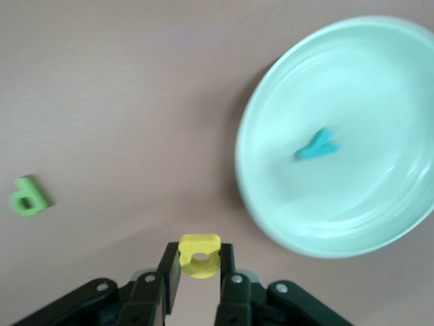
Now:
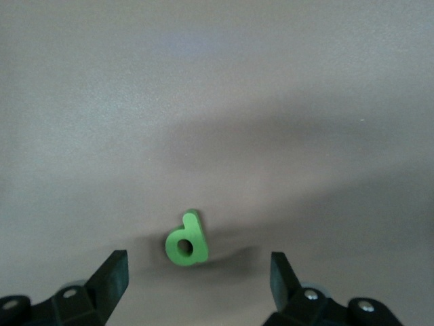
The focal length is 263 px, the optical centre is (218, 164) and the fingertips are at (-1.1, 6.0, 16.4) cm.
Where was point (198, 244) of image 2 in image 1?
[36, 198]
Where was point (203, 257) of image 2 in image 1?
[43, 206]
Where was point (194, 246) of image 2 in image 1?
[33, 200]
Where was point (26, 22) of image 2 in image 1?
out of view
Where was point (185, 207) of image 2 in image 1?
[22, 174]
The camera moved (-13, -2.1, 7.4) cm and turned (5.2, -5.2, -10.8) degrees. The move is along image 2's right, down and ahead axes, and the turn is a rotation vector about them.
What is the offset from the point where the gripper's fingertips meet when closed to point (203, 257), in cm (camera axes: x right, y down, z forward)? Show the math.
Match in image 1: (43, 206)
Lens distortion: small
Without the rotation = (43, 206) rotated by (-5.2, 5.2, 10.8) degrees = (67, 198)
Disparity in x = 67 - 203 = -136 px
Pixels from centre = 67 - 218 = -151 px
Depth = (focal length * move right - pixels from centre * move ahead) / disparity = (263 * (-13) - (-151) * 7.4) / (-136) = (-3419 - (-1117.4)) / (-136) = -2301.6 / (-136) = 16.9 cm
Right of the camera = (x - centre x) * depth / focal length = (203 - 218) * 16.9 / 263 = -1.0 cm
Down from the camera = (y - centre y) * depth / focal length = (257 - 164) * 16.9 / 263 = 6.0 cm
From the fingertips = (right, down, depth) - fingertips = (-1.0, 6.0, 16.9) - (-1.1, 6.0, 16.4) = (0.1, 0.0, 0.5) cm
Between the fingers? maybe
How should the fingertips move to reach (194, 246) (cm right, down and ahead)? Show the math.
Match in image 1: (33, 200)
Lens distortion: small
Without the rotation = (33, 200) rotated by (-5.2, 5.2, 10.8) degrees = (59, 190)
Disparity in x = 59 - 194 = -135 px
Pixels from centre = 59 - 218 = -159 px
Depth = (focal length * move right - pixels from centre * move ahead) / disparity = (263 * (-13) - (-159) * 7.4) / (-135) = (-3419 - (-1176.6)) / (-135) = -2242.4 / (-135) = 16.6 cm
Right of the camera = (x - centre x) * depth / focal length = (194 - 218) * 16.6 / 263 = -1.5 cm
Down from the camera = (y - centre y) * depth / focal length = (246 - 164) * 16.6 / 263 = 5.2 cm
From the fingertips = (right, down, depth) - fingertips = (-1.5, 5.2, 16.6) - (-1.1, 6.0, 16.4) = (-0.4, -0.8, 0.2) cm
Between the fingers? yes
